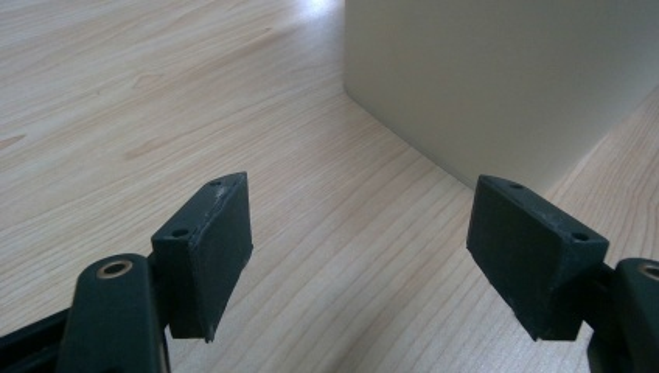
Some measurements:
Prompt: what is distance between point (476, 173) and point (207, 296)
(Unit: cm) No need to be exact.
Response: 14 cm

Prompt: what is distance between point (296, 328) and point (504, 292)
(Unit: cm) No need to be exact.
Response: 8 cm

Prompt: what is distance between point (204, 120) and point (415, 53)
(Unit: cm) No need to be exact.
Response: 12 cm

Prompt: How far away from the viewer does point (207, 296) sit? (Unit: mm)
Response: 75 mm

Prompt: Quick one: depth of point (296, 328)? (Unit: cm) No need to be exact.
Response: 13 cm

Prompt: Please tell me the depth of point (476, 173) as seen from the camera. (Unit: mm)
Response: 167 mm

